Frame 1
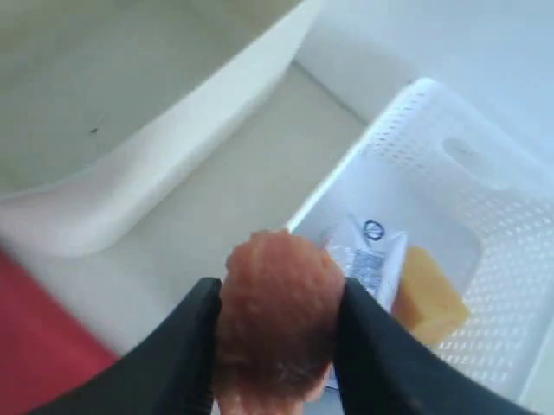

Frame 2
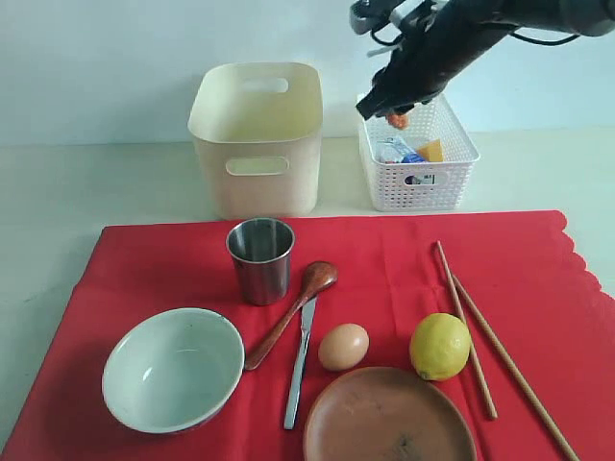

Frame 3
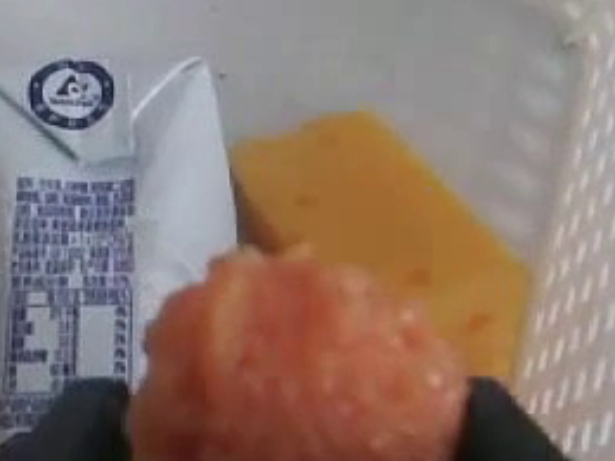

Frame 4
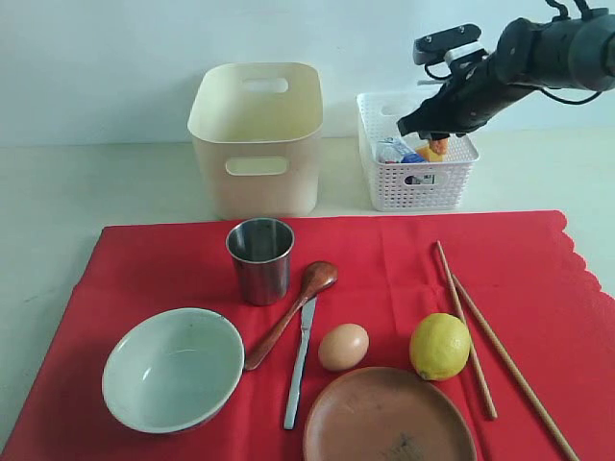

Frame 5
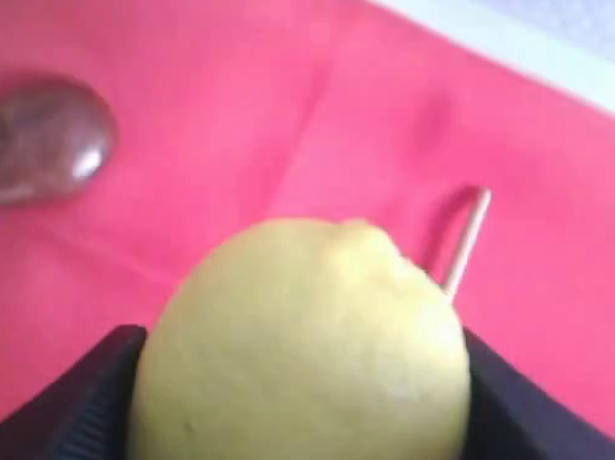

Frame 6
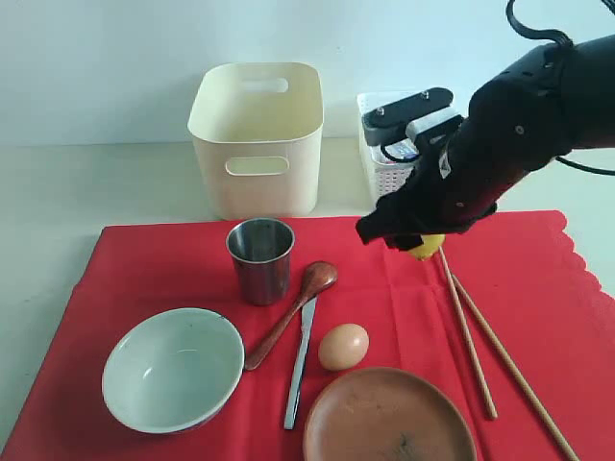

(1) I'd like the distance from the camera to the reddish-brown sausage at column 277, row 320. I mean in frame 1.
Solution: 9.6 cm.
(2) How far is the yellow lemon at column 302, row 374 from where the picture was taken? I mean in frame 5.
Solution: 8.2 cm.
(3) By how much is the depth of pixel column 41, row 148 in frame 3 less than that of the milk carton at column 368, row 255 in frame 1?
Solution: 7.7 cm.
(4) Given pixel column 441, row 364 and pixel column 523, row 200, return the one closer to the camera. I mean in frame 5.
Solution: Pixel column 441, row 364.
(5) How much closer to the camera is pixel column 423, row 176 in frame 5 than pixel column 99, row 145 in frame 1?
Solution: 5.9 cm.
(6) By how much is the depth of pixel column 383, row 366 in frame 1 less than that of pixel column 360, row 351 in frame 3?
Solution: 2.6 cm.
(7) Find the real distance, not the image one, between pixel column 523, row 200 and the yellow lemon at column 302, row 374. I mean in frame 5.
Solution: 18.5 cm.
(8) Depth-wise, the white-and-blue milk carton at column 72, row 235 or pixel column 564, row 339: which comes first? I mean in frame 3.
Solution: The white-and-blue milk carton at column 72, row 235.
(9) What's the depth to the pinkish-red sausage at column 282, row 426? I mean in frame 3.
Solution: 9.7 cm.
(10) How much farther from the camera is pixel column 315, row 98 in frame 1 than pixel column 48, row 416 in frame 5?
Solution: 26.7 cm.
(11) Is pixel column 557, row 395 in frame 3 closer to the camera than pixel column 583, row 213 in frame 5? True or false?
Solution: True.
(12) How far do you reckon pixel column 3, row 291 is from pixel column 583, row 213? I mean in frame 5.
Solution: 22.1 cm.
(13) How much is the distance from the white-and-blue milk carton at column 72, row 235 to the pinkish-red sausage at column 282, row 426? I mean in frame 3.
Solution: 8.9 cm.
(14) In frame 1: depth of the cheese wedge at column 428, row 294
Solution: 27.1 cm.
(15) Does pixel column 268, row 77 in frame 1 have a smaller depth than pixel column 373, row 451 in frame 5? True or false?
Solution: False.
